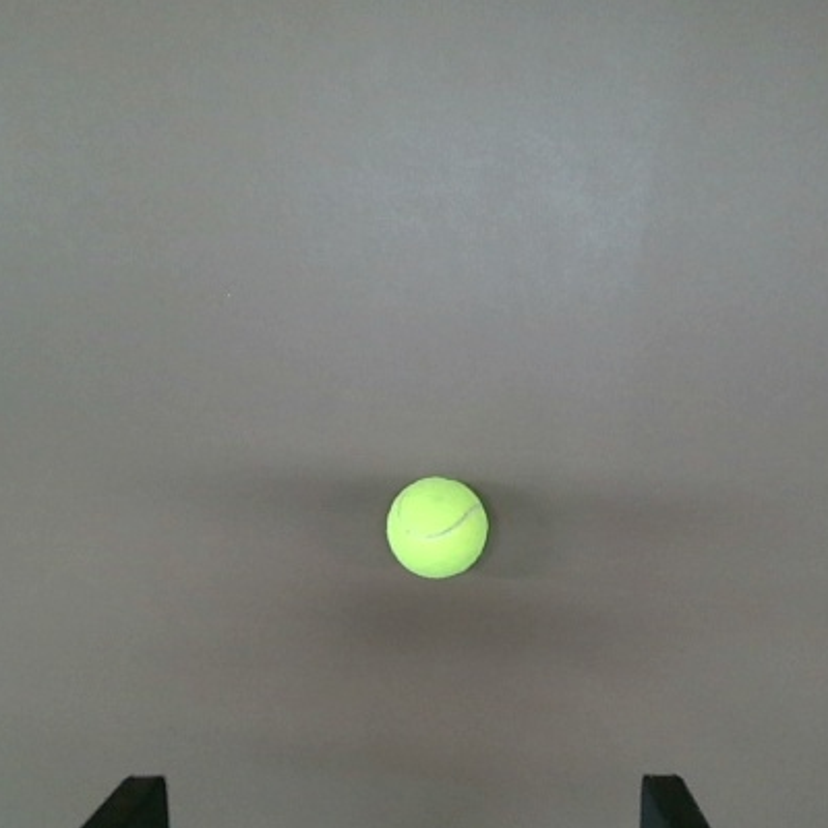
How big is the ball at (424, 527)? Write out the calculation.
Actual span ≈ 6.6 cm
Opposite edges: (386, 527), (489, 527)
Apparent span = 489 - 386 = 103 px
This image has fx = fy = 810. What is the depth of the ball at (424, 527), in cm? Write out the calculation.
Distance from the camera = focal length · actual span / apparent span = 810 · 6.6 / 103 = 51.9 cm
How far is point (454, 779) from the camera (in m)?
0.601
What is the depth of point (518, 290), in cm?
51.8
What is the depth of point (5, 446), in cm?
56.2
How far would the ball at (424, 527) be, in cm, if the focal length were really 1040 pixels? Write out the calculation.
Distance from the camera = focal length · actual span / apparent span = 1040 · 6.6 / 103 = 66.6 cm
